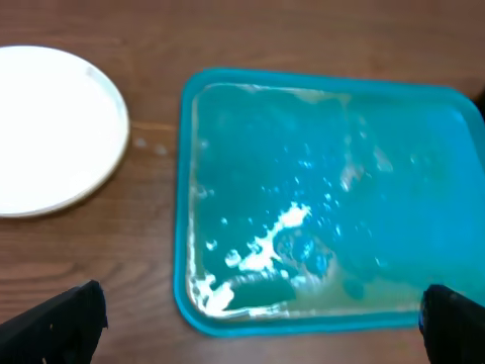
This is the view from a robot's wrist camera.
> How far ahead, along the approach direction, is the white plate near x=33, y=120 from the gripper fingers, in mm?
267 mm along the approach axis.
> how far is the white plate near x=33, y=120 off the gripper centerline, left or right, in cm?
Around 24 cm left.
